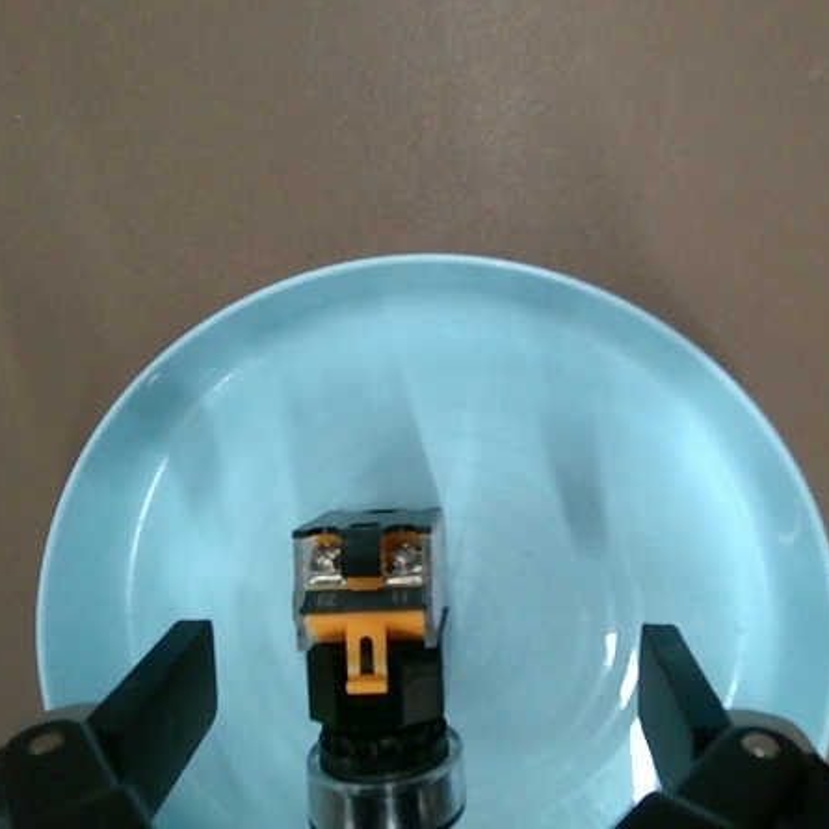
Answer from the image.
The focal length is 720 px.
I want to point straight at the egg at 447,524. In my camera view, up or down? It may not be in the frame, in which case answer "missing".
missing

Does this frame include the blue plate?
Yes.

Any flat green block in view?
No.

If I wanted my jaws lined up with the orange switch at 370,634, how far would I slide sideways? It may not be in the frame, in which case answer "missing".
Left: 1.0 cm.

